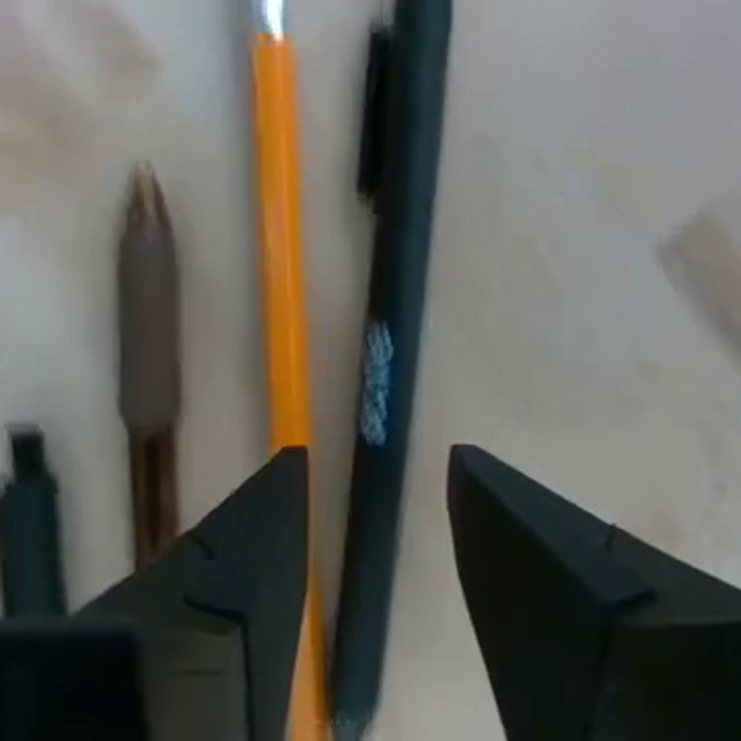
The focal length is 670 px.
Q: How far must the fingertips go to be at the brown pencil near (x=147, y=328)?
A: 0.053 meters
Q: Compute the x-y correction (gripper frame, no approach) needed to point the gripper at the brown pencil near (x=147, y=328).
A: left by 0.044 meters; up by 0.020 meters
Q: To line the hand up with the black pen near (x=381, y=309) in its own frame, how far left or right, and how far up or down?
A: left by 0.002 meters; up by 0.025 meters
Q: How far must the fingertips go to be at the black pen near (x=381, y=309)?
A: 0.030 meters
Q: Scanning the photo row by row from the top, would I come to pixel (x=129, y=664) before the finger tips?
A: no
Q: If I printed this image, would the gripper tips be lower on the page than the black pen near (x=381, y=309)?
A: yes
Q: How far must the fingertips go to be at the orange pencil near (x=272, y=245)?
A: 0.048 meters
